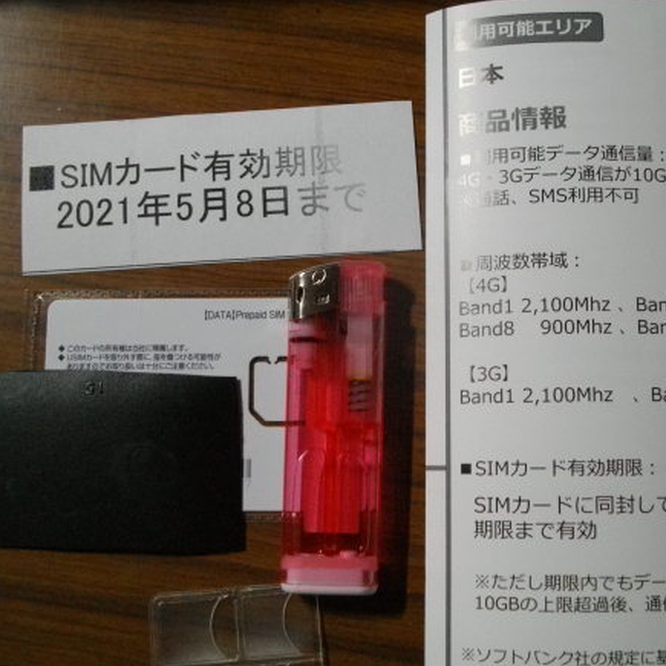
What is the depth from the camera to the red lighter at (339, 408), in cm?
21.6
